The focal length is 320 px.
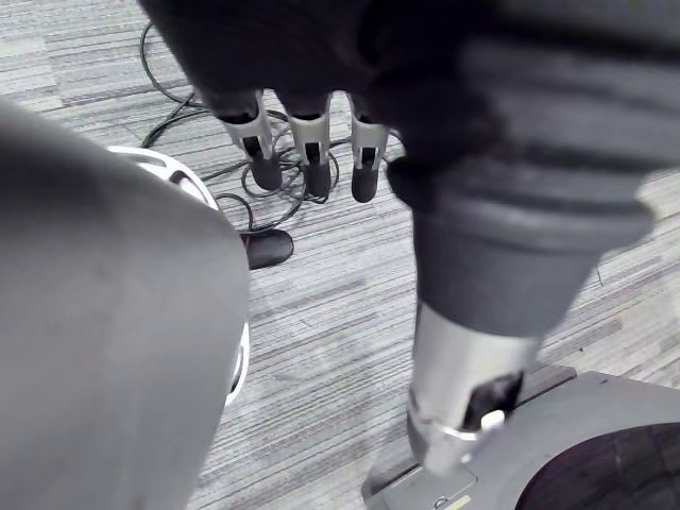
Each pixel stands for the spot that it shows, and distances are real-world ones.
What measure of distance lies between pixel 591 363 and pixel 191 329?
85.0 centimetres

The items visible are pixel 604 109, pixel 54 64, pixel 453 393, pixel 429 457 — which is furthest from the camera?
pixel 54 64

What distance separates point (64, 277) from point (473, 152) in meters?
0.098

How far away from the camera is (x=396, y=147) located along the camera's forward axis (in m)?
0.656

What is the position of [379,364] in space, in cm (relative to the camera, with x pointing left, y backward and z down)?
(-6.0, -59.3, 18.4)

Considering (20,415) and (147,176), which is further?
(147,176)

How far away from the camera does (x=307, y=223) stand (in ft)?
1.940

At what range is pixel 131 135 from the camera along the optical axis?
0.524m

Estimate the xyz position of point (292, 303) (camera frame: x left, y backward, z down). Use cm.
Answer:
(9.8, -57.0, 6.8)

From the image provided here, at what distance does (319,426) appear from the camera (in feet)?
1.830

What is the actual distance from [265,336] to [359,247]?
0.235 metres

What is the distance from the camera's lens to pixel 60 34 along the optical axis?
1.686ft

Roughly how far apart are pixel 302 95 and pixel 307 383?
553 mm

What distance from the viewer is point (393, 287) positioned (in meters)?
0.617

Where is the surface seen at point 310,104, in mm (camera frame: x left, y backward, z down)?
(16, -141, -71)

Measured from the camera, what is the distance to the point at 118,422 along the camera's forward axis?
9.2 centimetres

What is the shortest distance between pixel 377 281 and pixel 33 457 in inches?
21.75

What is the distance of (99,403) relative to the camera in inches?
3.43

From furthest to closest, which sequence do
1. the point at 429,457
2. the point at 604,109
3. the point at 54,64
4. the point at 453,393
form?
the point at 54,64 → the point at 429,457 → the point at 453,393 → the point at 604,109

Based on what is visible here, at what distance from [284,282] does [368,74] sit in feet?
1.753

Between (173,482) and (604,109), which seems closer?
(604,109)

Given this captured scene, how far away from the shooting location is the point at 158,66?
0.545 metres
